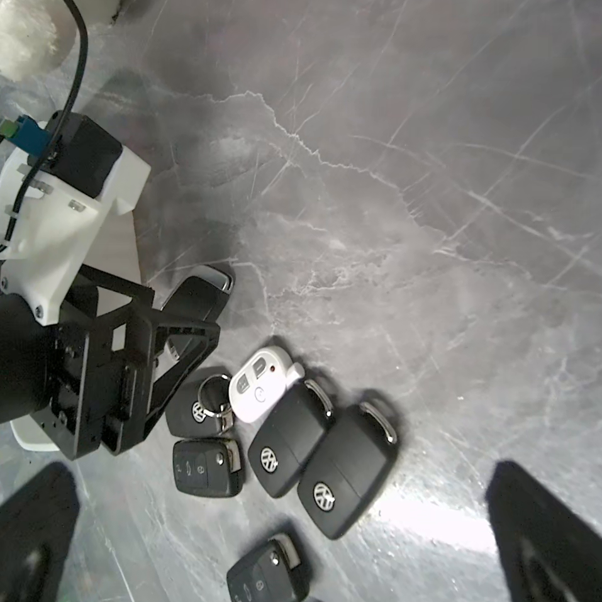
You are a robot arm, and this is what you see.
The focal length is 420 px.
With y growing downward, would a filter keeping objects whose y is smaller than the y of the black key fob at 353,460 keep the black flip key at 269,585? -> no
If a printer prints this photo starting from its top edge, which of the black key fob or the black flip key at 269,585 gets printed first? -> the black key fob
